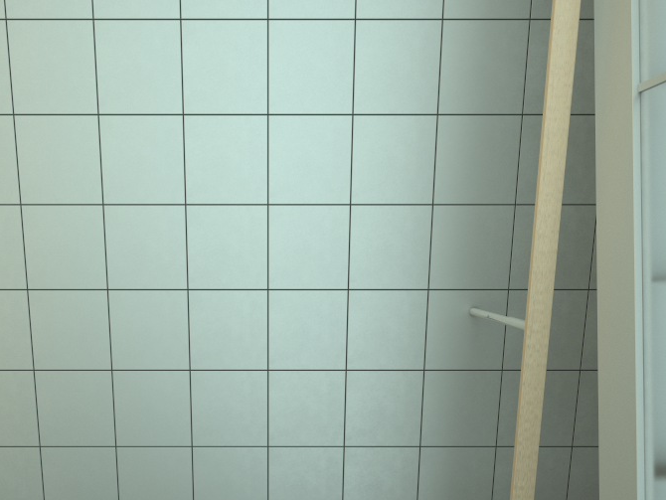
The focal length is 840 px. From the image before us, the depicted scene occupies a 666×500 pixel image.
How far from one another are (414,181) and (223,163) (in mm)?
744

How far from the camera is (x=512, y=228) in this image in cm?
357

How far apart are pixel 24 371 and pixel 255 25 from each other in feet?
5.25

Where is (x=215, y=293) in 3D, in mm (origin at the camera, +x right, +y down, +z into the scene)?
(-472, 169, 3482)

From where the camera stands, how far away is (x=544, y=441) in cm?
358

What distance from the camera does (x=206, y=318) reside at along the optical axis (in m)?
3.48

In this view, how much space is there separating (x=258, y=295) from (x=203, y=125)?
2.18 feet

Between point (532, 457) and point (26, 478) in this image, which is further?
point (26, 478)

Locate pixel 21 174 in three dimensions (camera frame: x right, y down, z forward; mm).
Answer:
(-1209, -288, 3430)

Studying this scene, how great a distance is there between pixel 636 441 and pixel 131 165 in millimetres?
2179

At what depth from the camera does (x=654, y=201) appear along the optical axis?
226 cm

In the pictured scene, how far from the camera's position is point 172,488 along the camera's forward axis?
3.46 meters

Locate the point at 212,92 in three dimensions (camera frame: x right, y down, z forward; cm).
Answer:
(-46, -57, 349)

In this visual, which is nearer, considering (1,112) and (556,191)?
(556,191)

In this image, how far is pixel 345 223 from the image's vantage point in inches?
139

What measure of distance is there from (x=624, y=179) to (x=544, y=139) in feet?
1.15

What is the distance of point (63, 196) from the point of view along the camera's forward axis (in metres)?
3.44

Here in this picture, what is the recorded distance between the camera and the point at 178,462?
347 centimetres

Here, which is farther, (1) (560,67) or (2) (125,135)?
(2) (125,135)

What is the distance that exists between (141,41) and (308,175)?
0.78 m

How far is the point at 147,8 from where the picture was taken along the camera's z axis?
347cm
